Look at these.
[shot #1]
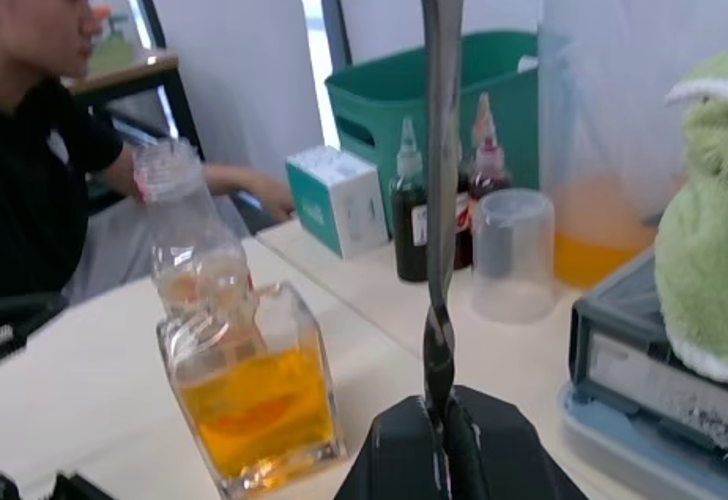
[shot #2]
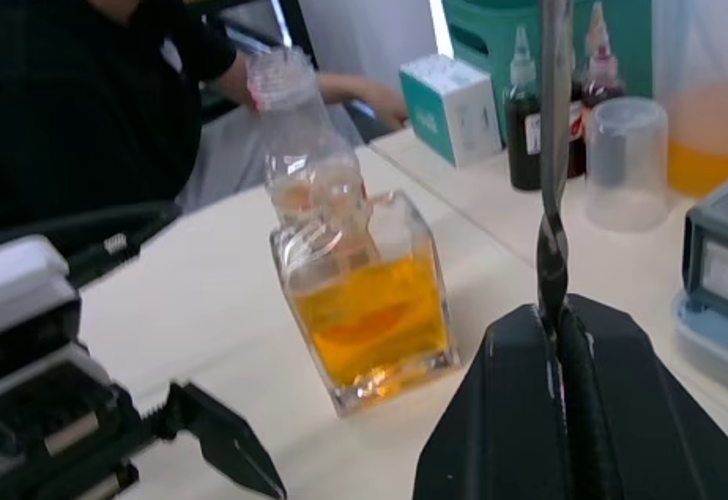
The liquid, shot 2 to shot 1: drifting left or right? left
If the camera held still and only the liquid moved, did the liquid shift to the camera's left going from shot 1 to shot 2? no
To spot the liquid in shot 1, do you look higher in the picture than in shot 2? no
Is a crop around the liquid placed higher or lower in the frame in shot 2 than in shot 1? higher
